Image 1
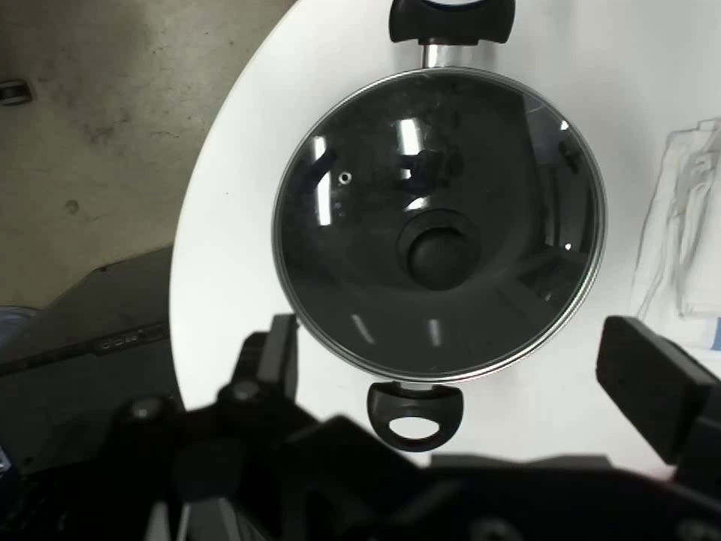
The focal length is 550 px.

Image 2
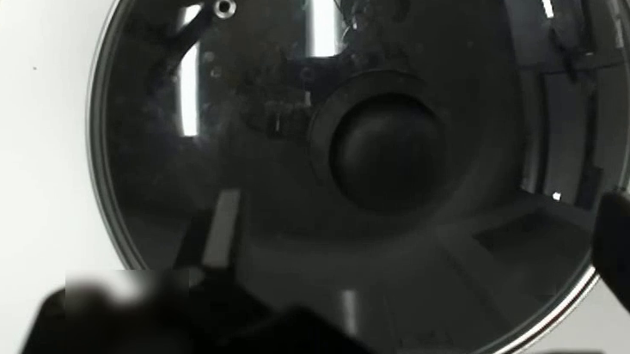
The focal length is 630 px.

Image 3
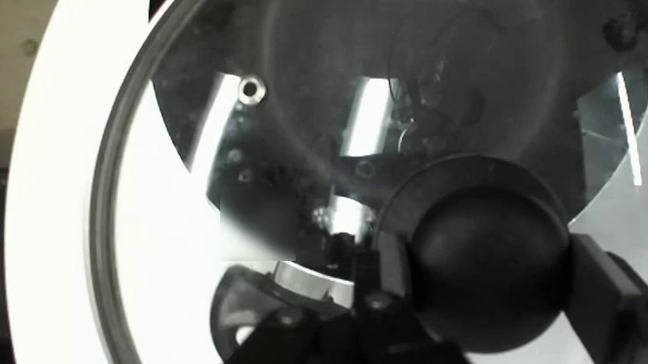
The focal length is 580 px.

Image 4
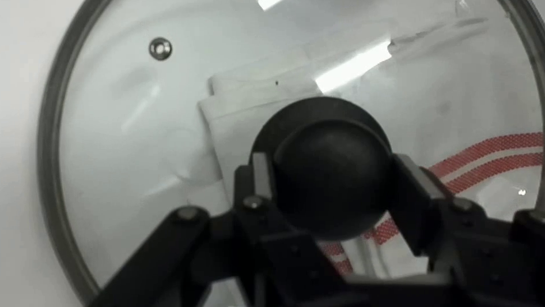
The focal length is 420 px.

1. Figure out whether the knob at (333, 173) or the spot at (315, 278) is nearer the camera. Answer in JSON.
{"answer": "spot at (315, 278)"}
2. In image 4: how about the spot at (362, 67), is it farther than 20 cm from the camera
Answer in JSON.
{"answer": true}
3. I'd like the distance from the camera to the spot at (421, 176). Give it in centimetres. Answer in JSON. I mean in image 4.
{"answer_cm": 14.9}
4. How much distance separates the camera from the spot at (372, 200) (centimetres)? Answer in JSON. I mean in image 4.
{"answer_cm": 15.6}
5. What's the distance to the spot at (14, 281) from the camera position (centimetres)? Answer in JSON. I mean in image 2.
{"answer_cm": 40.9}
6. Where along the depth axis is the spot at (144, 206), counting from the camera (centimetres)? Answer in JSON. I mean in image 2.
{"answer_cm": 29.4}
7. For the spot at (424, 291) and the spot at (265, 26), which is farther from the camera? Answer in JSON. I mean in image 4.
{"answer": "spot at (265, 26)"}
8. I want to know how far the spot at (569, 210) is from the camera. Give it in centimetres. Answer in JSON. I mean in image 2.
{"answer_cm": 30.3}
